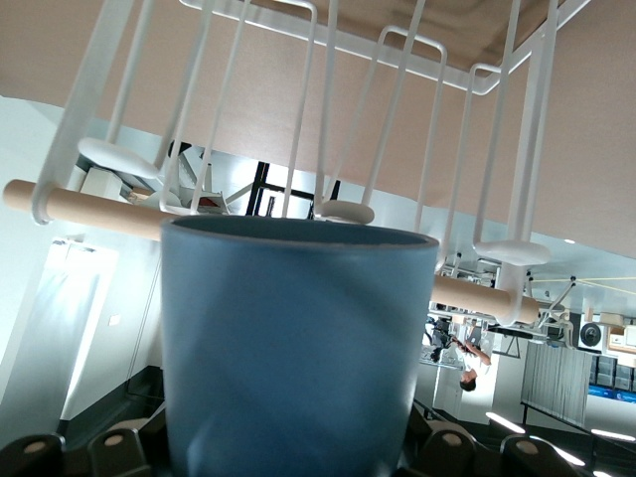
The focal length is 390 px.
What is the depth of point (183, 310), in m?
0.090
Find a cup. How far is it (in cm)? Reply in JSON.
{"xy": [299, 349], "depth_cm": 8.4}
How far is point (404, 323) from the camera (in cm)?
9.3
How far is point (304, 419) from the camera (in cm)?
8.7
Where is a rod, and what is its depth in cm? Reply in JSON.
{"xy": [84, 212], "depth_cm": 16.3}
